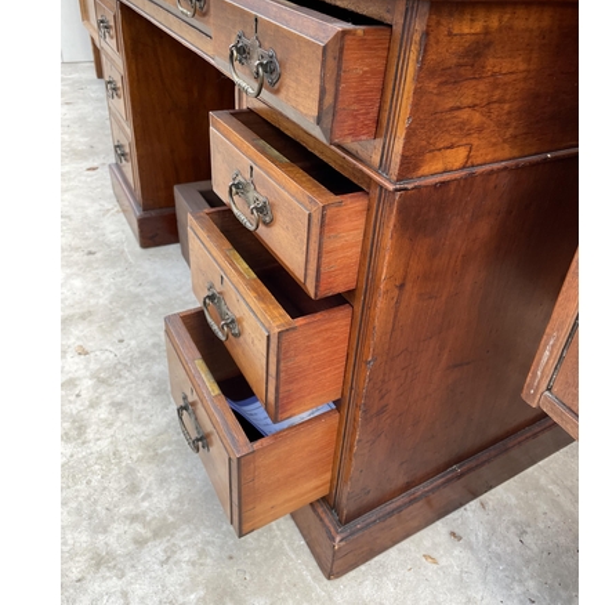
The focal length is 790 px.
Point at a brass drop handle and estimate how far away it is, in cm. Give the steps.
Position in the image: (254, 62)
Opposite edges: (238, 33), (261, 90)
Size in the image = √((261 - 238)² + (90 - 33)²) = 61 px
Physical size ≈ 8.0 cm
Depth = focal length × physical size / size in the image = 790 × 8.0 / 61 = 103.6 cm
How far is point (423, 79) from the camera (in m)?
0.91
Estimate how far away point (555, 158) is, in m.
1.08
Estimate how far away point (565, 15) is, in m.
0.97
